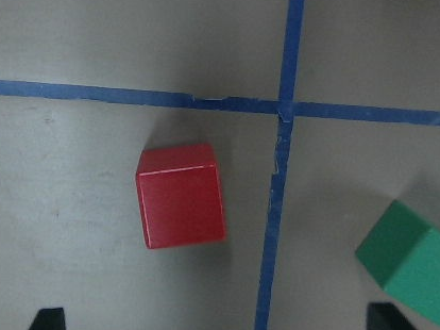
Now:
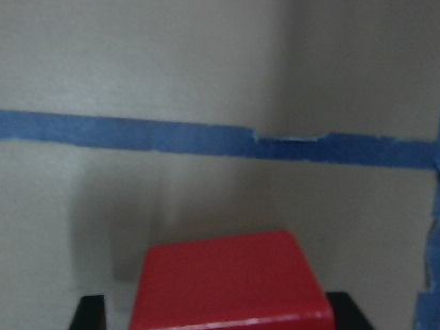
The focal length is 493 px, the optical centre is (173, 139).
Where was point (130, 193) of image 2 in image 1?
[133, 125]
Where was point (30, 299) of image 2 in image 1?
[83, 179]
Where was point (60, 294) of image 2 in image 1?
[98, 176]
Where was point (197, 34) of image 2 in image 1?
[165, 50]
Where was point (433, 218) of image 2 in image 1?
[277, 137]
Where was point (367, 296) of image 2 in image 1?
[248, 176]
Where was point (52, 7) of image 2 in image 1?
[97, 36]
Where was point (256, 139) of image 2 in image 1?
[194, 99]
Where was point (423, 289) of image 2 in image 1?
[274, 172]
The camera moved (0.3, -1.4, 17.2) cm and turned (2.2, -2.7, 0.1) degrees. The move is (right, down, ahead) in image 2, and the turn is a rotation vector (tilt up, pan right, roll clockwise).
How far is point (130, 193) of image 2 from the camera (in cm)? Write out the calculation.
Same point in image 1: (133, 125)
Lens distortion: small
Without the rotation = (133, 125) rotated by (-2.2, 2.7, -0.1) degrees = (156, 144)
Shift in y = 144 − 193 = -49 px
Pixels from centre = 144 − 139 = 5 px
Depth = (focal length × move down − pixels from centre × move ahead) / shift = (493 × (-1.4) − 5 × 17.2) / (-49) = (-690.2 − 86) / (-49) = -776.2 / (-49) = 15.8 cm
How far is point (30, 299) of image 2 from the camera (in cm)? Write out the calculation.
Same point in image 1: (83, 179)
Lens distortion: small
Without the rotation = (83, 179) rotated by (-2.2, 2.7, -0.1) degrees = (107, 198)
Shift in y = 198 − 299 = -101 px
Pixels from centre = 198 − 139 = 59 px
Depth = (focal length × move down − pixels from centre × move ahead) / shift = (493 × (-1.4) − 59 × 17.2) / (-101) = (-690.2 − 1014.8) / (-101) = -1705 / (-101) = 16.9 cm
